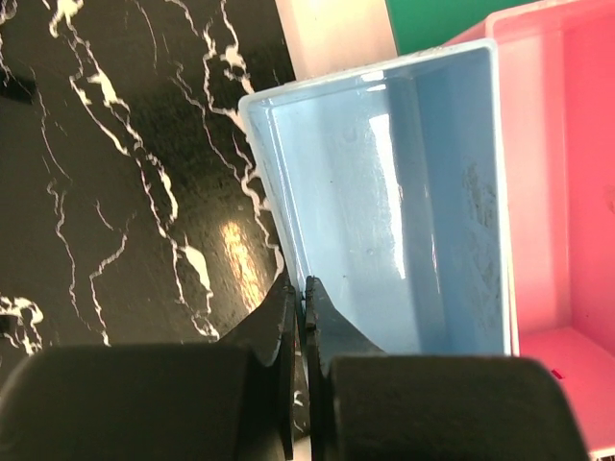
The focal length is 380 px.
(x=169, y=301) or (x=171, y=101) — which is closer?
(x=171, y=101)

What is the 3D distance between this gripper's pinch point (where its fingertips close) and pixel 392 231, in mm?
61

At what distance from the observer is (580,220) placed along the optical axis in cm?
18.9

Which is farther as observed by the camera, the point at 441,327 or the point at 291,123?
the point at 441,327

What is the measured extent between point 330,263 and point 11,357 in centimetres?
16.1

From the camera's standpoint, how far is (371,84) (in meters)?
0.165

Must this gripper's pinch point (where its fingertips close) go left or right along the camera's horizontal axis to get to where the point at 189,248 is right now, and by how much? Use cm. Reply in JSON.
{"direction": "left", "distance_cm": 6.3}

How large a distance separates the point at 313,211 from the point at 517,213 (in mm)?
109

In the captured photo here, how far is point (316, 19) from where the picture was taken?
0.176 m

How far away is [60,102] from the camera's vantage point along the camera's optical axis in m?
0.186

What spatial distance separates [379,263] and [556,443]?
162mm

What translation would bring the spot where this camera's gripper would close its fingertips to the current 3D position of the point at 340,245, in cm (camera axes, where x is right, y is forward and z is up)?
(1.8, 3.9, 1.4)

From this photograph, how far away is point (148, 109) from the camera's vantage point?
0.618 feet

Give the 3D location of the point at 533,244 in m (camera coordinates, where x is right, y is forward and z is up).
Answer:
(0.121, 0.201, -0.006)

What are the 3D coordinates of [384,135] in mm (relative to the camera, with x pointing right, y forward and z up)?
(35, 172, 45)

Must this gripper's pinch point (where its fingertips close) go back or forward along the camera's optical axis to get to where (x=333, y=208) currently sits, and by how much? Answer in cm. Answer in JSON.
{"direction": "forward", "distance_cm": 3.3}

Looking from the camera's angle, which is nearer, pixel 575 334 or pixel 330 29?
pixel 330 29

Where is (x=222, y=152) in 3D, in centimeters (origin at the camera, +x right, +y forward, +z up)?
(-4.5, 19.4, 4.2)

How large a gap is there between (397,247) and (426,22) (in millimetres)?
111

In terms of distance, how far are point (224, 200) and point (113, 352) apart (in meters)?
0.170

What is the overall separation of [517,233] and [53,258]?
0.829 feet

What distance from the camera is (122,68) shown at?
184mm

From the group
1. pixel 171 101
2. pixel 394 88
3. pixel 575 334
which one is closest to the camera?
pixel 394 88

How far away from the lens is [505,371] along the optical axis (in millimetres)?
33

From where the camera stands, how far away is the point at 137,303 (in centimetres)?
21.0

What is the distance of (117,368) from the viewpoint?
0.108 feet

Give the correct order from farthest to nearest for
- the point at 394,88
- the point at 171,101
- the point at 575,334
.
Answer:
the point at 575,334
the point at 171,101
the point at 394,88
